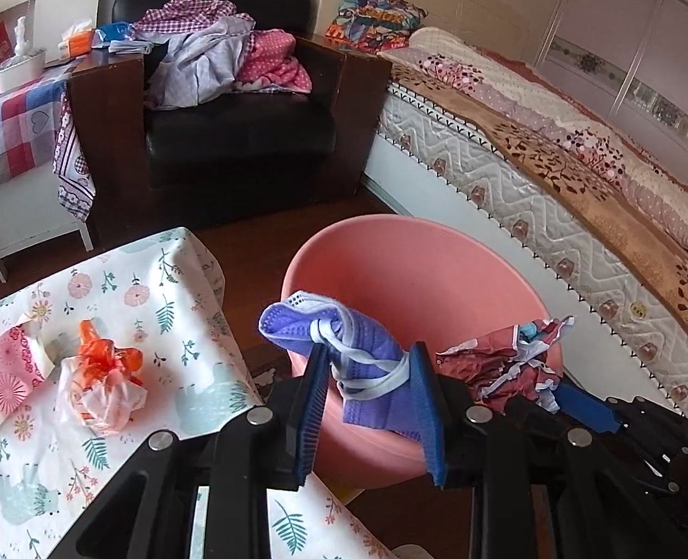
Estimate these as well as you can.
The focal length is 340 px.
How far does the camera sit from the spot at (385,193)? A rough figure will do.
~116 cm

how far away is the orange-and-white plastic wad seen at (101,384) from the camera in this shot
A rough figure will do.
~15 cm

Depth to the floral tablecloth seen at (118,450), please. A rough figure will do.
~15 cm

